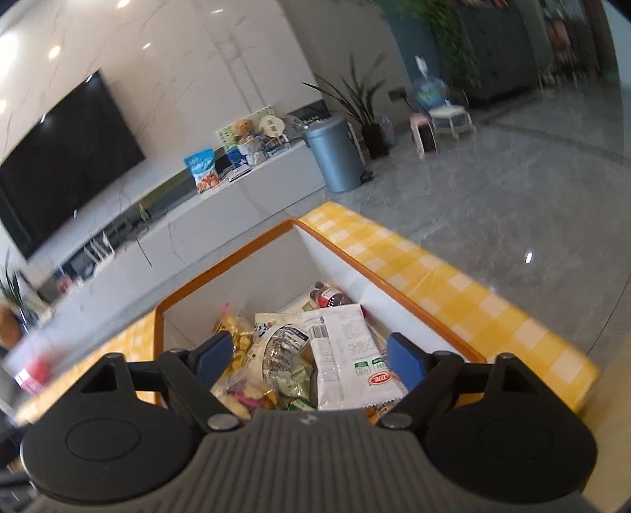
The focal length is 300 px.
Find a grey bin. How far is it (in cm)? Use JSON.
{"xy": [335, 158], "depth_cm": 148.2}
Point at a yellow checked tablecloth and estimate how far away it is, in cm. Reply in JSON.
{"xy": [453, 292], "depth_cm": 31.4}
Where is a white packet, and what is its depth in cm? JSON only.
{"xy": [343, 347], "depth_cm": 26.1}
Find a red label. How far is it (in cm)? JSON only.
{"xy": [331, 296], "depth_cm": 34.5}
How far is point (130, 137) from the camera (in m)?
1.346
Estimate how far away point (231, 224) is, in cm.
165.5
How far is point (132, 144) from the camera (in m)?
1.369
